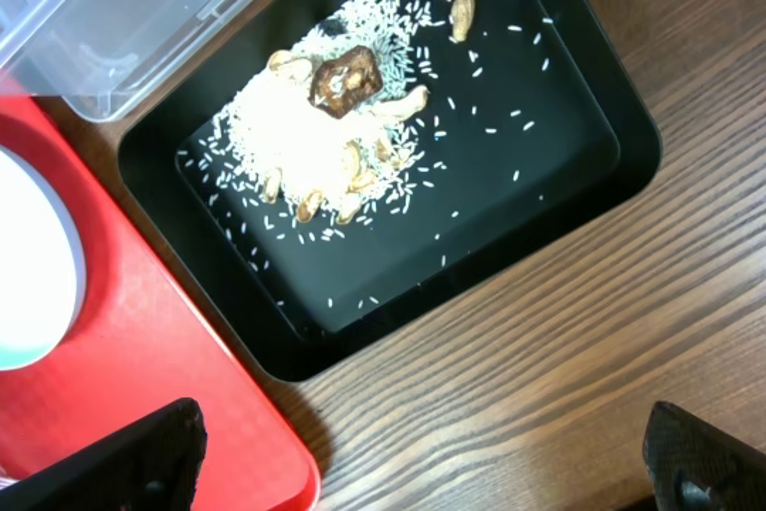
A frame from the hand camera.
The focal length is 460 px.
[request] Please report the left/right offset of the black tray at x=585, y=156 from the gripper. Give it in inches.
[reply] right: 3.7
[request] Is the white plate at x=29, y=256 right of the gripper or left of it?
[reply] left
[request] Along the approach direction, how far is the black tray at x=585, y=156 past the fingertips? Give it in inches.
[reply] 7.8
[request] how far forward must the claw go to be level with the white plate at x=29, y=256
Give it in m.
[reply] 0.238
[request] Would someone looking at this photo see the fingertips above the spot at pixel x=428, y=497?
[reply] yes
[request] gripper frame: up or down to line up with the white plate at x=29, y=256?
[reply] down
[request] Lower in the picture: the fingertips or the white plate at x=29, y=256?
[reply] the fingertips
